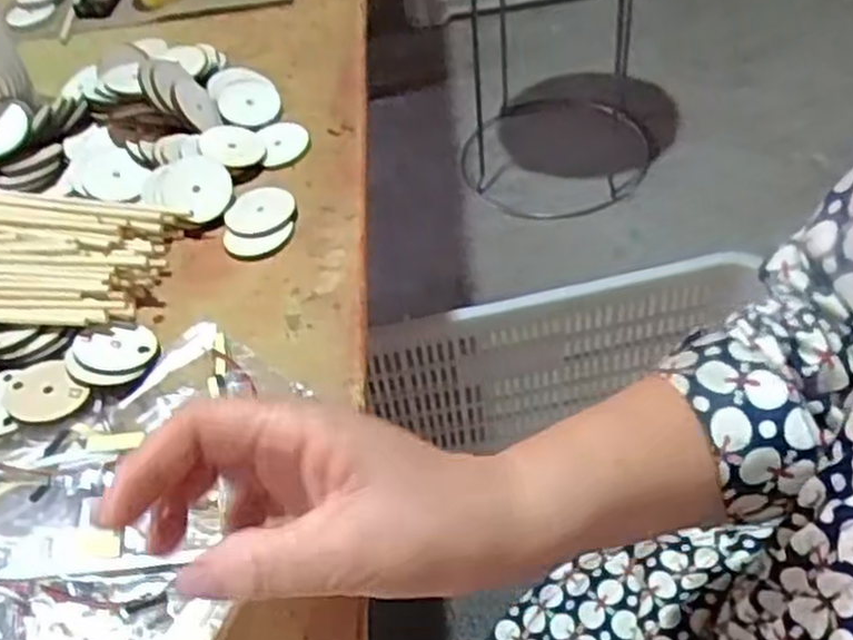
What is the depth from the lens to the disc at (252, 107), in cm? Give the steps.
Opposite edges: (216, 104), (281, 104)
True size across the view ~ 4.6 cm
Apparent size = 281 - 216 = 65 px
Focal length ~ 860 px
Distance from the camera = focal length * true size / apparent size = 860 * 4.6 / 65 = 60.9 cm
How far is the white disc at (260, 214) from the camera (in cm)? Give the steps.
Opposite edges: (225, 225), (294, 198)
True size across the view ~ 4.6 cm
Apparent size = sqrt((294 - 225)**2 + (225 - 198)**2) = 74 px
Distance from the camera = focal length * true size / apparent size = 860 * 4.6 / 74 = 53.5 cm
